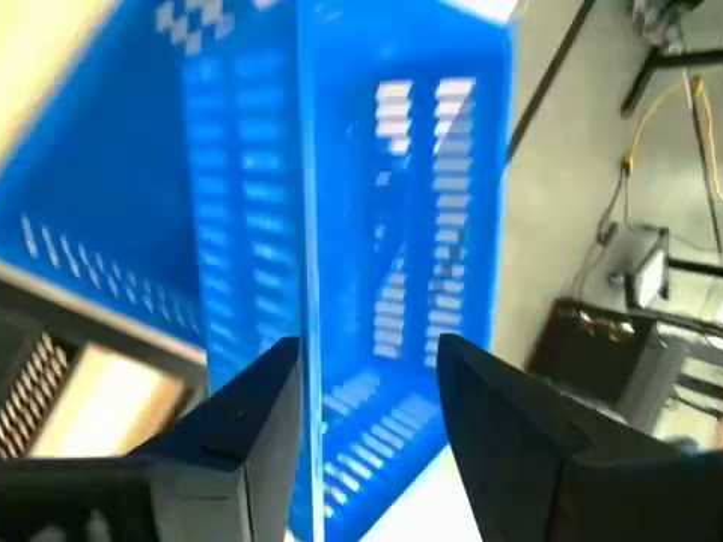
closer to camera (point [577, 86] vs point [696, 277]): Point [577, 86].
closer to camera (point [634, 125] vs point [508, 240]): Point [508, 240].
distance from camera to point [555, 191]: 2.26 m.
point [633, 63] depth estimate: 2.47 m.
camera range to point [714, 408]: 2.16 m.
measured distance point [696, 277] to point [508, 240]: 1.55 m.
